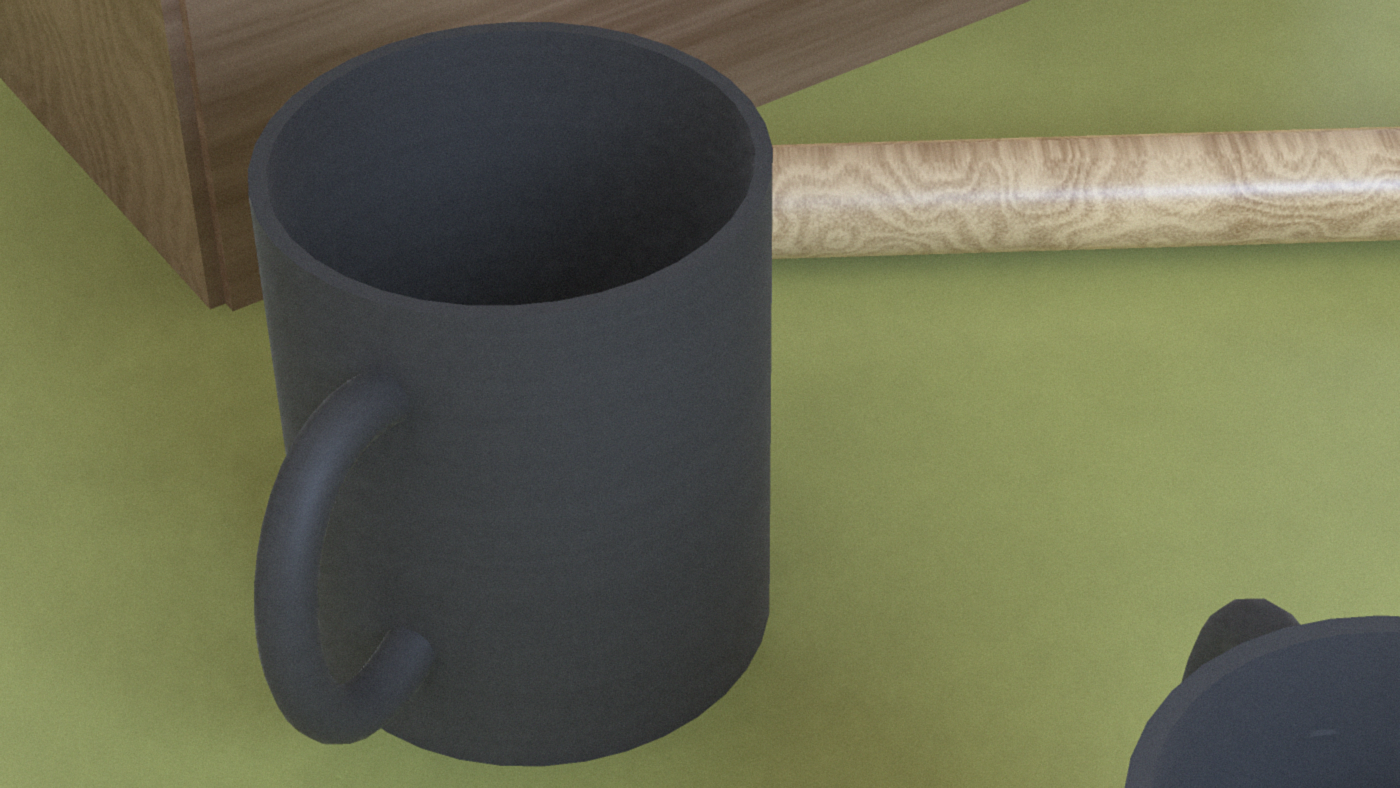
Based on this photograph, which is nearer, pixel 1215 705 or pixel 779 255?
pixel 1215 705

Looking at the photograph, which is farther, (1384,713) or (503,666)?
(503,666)

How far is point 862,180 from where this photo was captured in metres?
0.572

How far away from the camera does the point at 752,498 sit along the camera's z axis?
46.8cm

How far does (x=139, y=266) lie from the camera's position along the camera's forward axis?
1.938 ft

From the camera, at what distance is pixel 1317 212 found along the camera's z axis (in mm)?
576

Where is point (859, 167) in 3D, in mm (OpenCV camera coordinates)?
(34, -49, 574)

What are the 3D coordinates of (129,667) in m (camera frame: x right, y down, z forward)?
(-0.106, 0.051, 0.493)

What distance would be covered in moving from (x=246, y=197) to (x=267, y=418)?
0.049 metres

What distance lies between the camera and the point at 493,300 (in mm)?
511

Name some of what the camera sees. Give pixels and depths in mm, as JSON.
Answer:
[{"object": "mug", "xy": [515, 439], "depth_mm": 425}]

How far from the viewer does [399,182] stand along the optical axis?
486mm

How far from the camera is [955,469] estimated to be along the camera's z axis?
0.534m

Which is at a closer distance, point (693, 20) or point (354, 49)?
point (354, 49)

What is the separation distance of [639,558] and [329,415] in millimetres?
65

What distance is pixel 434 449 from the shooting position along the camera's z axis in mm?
428

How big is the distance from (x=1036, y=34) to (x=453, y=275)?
21.5 cm
